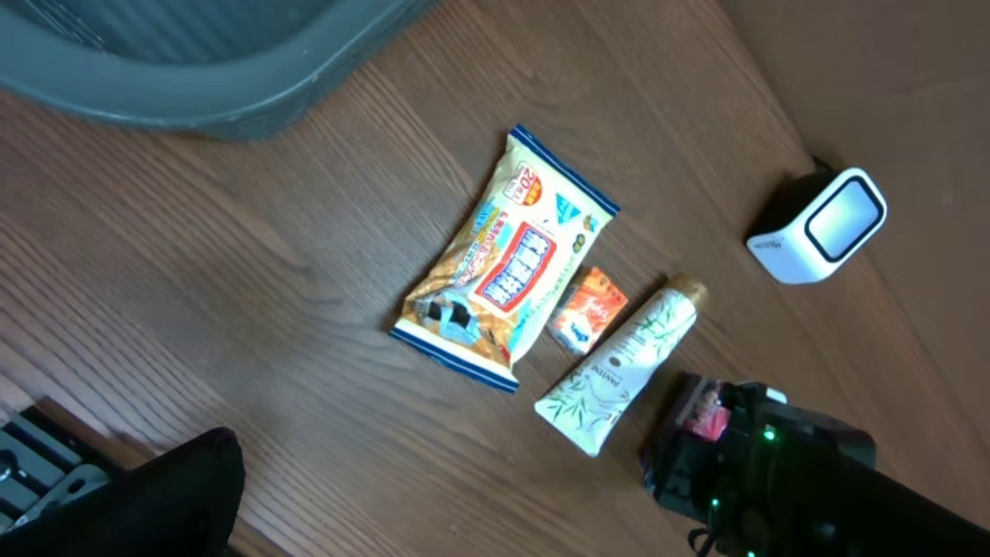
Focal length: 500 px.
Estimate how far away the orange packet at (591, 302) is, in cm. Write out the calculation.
Actual size ≈ 8.1 cm
Edges: (560, 343), (609, 279)
Apparent size = √((609 − 560)² + (343 − 279)²) = 81 px
Distance = focal length × actual size / apparent size = 500 × 8.1 / 81 = 50.0 cm
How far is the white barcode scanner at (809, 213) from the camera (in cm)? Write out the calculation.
Actual size ≈ 10.8 cm
Edges: (784, 187), (849, 256)
Apparent size = √((849 − 784)² + (256 − 187)²) = 95 px
Distance = focal length × actual size / apparent size = 500 × 10.8 / 95 = 56.8 cm
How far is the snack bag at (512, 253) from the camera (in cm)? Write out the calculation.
Actual size ≈ 21.6 cm
Edges: (448, 366), (563, 164)
Apparent size = √((563 − 448)² + (366 − 164)²) = 232 px
Distance = focal length × actual size / apparent size = 500 × 21.6 / 232 = 46.6 cm
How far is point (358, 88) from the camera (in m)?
0.432
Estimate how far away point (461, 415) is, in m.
0.479
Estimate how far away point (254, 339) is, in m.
0.409
